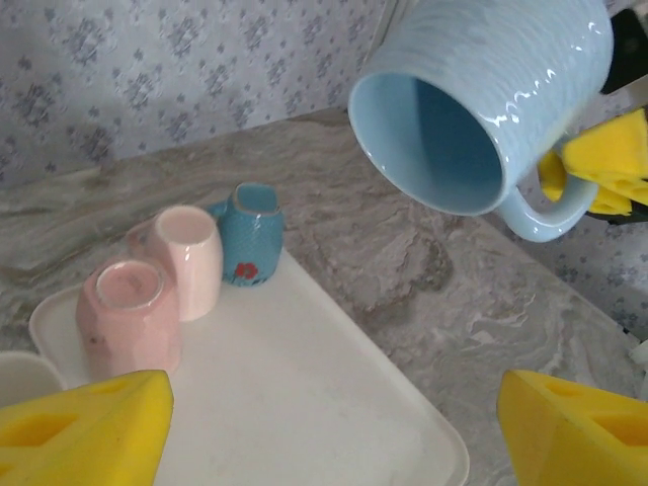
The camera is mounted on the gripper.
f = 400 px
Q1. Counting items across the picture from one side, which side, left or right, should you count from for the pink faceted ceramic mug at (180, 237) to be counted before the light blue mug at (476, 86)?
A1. left

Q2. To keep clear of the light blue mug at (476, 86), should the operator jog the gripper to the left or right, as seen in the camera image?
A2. left

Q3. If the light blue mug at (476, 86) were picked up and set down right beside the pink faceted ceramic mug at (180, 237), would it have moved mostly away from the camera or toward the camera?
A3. away from the camera

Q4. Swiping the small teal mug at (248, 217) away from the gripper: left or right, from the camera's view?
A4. left

